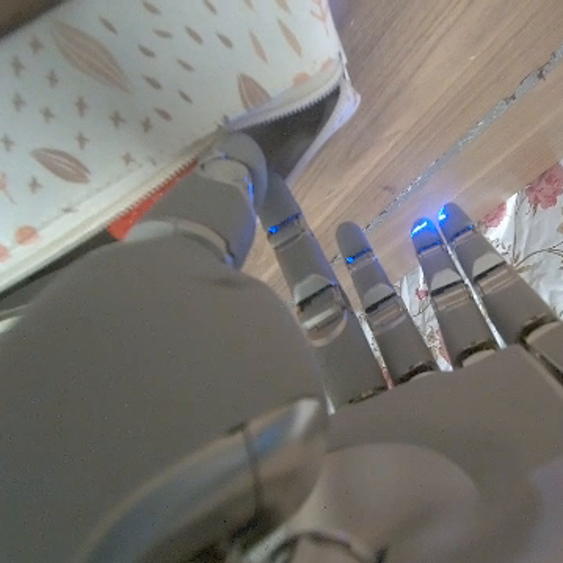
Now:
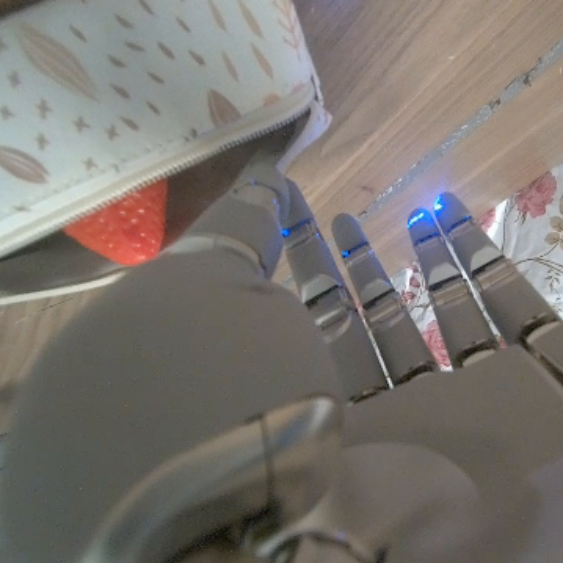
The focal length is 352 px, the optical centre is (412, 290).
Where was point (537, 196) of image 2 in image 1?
[547, 188]
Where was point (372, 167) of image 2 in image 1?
[394, 167]
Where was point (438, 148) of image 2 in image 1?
[455, 145]
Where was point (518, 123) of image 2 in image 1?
[530, 116]
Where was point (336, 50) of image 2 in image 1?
[370, 58]
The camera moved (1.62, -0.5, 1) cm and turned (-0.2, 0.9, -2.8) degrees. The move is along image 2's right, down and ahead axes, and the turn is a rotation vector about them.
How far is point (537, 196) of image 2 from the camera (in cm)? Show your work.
Match in image 1: (547, 188)
Lens distortion: small, but non-square pixels can throw off triangulation
Estimated depth ~ 49.7 cm
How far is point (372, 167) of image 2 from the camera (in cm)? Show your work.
Match in image 1: (394, 167)
Lens distortion: small, but non-square pixels can throw off triangulation
Estimated depth ~ 26.0 cm
